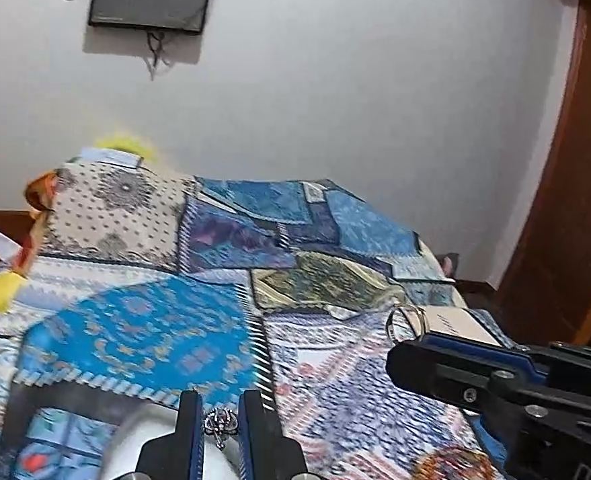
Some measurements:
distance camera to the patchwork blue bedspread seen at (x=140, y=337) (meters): 0.35
